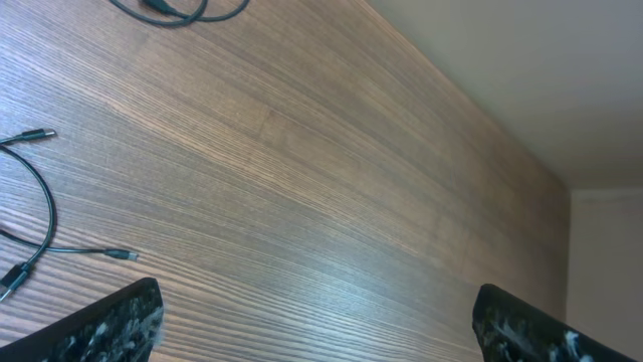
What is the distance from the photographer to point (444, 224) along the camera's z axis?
0.621 metres

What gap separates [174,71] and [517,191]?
784 mm

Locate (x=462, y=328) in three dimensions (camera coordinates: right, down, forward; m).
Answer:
(0.268, 0.279, 0.617)

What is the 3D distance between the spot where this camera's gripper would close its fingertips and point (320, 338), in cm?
39.5

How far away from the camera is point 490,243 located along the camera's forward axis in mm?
699

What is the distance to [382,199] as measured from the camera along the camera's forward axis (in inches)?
21.21

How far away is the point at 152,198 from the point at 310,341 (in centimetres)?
27.4

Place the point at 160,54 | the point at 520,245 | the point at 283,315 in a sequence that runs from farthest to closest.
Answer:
the point at 520,245 → the point at 283,315 → the point at 160,54

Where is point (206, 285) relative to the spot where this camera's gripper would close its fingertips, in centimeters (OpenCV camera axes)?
(-13.2, 8.5, 27.7)

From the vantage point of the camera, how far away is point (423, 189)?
23.52 inches

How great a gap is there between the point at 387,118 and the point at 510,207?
1.384 feet

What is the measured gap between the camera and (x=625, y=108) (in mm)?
633

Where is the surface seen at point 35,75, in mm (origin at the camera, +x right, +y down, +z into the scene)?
(-274, -101, 309)

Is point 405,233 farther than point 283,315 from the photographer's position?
Yes

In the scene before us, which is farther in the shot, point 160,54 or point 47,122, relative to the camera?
point 160,54

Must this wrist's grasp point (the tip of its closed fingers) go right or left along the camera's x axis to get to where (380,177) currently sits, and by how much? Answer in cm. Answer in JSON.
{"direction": "right", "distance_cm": 9.7}

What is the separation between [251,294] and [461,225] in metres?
0.446

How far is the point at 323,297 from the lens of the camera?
456 millimetres

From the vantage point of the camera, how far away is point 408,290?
549mm

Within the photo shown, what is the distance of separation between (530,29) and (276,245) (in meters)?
0.546

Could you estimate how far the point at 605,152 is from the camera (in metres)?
0.767

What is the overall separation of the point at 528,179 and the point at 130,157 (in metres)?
0.880

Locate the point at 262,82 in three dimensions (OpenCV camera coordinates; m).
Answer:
(-0.081, -0.134, 0.442)

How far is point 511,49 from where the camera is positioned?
59.1 centimetres

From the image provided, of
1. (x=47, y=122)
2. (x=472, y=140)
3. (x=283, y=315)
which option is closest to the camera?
(x=47, y=122)

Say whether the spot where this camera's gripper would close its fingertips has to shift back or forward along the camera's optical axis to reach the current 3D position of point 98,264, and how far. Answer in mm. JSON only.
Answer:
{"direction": "forward", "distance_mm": 224}
